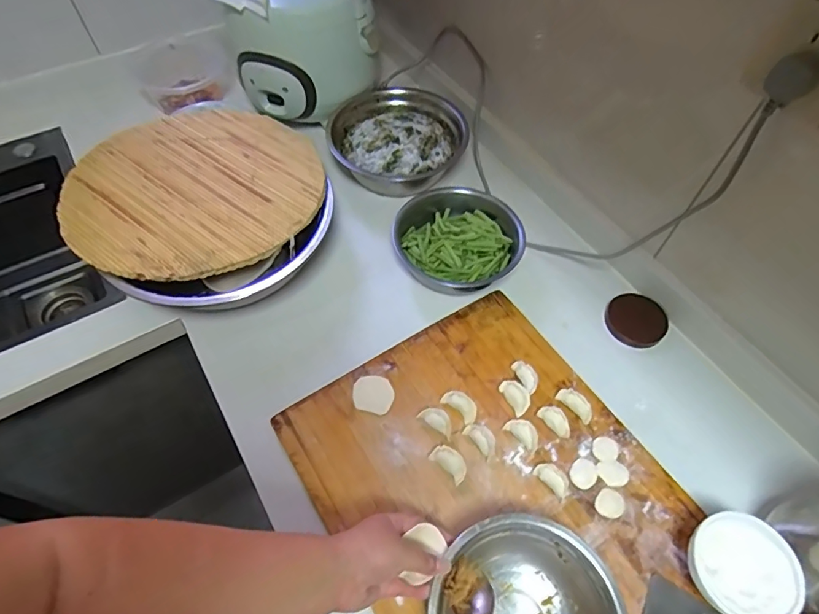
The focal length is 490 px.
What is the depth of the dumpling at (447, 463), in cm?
55.5
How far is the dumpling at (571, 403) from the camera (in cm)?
60.0
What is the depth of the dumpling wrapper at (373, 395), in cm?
60.9
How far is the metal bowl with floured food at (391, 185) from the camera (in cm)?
82.5
